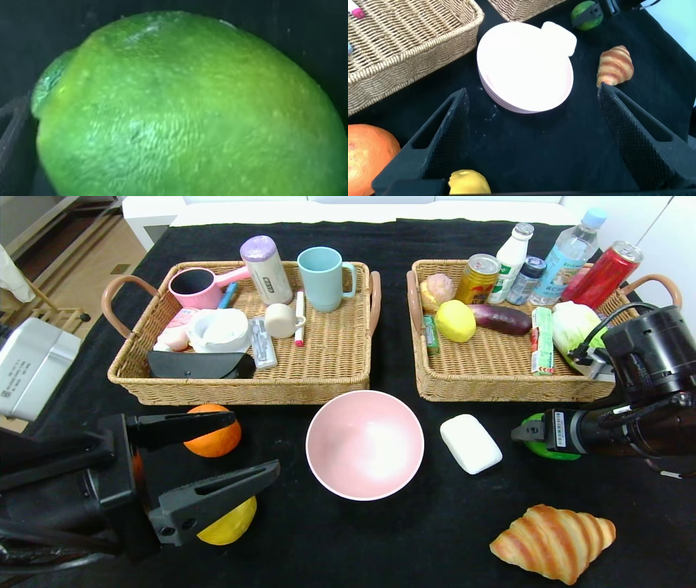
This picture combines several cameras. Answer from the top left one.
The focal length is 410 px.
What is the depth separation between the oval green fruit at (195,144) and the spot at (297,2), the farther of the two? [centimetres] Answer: That's about 4.4 centimetres.
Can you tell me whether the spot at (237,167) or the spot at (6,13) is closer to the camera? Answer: I'd say the spot at (237,167).
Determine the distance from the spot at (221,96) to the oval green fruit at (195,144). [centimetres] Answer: 1.1 centimetres
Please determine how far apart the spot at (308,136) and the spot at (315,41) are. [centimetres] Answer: Approximately 5.1 centimetres.
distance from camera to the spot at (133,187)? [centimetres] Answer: Roughly 8.3 centimetres from the viewpoint.
